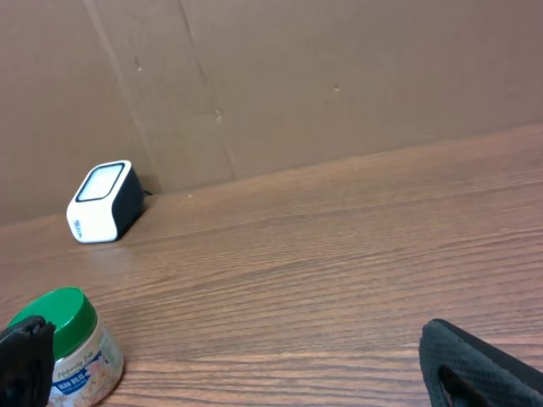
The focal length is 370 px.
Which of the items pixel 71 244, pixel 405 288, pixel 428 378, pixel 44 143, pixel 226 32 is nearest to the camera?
pixel 428 378

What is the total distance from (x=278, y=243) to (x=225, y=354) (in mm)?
161

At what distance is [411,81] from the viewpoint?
0.55m

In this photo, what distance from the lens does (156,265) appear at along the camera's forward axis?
466 millimetres

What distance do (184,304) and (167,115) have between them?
0.35 m

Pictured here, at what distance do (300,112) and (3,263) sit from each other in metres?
0.55

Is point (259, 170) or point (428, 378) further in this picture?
point (259, 170)

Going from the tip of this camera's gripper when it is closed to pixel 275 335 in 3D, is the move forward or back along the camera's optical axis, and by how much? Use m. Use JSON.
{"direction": "forward", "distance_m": 0.228}

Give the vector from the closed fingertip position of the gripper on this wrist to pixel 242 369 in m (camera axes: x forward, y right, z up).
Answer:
(0.205, -0.017, -0.101)

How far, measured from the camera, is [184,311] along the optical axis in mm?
377

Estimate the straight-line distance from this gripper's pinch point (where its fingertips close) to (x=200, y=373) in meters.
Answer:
0.24

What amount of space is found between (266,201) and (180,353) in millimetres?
272

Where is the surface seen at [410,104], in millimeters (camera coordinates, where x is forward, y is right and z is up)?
(564, 207, 149)

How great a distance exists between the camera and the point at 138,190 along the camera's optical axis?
608mm

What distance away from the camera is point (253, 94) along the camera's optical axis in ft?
1.89

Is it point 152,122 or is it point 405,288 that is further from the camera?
point 152,122

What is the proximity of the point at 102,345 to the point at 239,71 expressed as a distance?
428mm

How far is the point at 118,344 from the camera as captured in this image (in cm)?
35.7

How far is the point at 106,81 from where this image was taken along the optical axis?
590 mm

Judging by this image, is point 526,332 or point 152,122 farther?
point 152,122

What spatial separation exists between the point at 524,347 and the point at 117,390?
31.7 centimetres

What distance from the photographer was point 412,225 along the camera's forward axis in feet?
1.36

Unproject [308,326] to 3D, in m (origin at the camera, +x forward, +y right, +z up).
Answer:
(0.324, 0.032, -0.107)

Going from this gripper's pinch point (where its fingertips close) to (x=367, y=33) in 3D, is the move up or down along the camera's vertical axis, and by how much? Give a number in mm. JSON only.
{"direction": "up", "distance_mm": 272}

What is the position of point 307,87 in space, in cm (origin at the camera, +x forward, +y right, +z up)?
(56.5, 5.4, 17.7)

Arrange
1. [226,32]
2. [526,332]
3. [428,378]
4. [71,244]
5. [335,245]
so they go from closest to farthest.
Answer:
[428,378] < [526,332] < [335,245] < [226,32] < [71,244]

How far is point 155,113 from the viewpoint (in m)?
0.61
